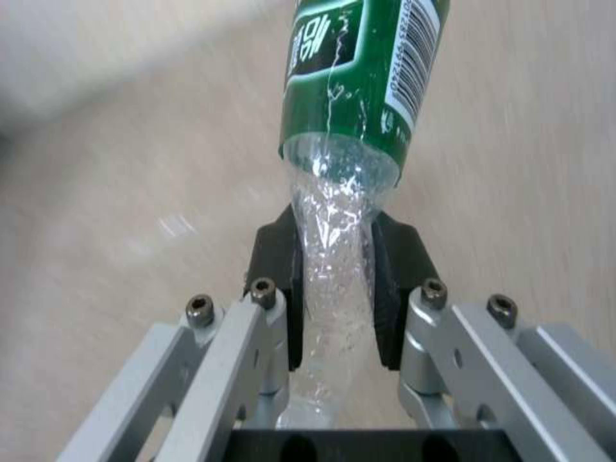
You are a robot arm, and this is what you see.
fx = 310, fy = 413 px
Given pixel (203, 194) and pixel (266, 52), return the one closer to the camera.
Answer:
pixel (203, 194)
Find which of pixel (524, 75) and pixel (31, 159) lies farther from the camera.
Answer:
pixel (31, 159)
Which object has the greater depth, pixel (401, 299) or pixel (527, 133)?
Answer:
pixel (527, 133)
